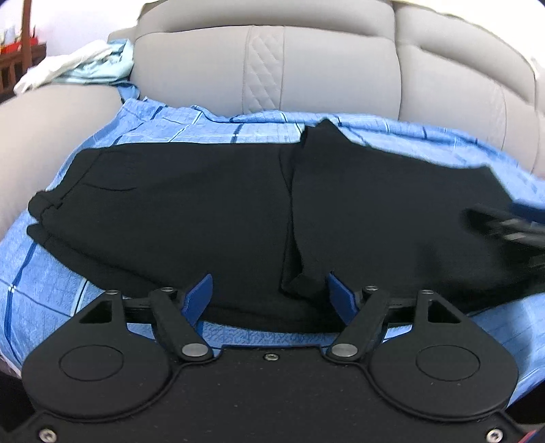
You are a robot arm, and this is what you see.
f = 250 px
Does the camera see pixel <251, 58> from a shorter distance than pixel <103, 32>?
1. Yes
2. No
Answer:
1.
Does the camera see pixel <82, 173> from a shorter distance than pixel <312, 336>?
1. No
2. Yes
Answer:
1.
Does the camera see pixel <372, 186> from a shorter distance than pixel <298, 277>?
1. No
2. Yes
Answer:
1.
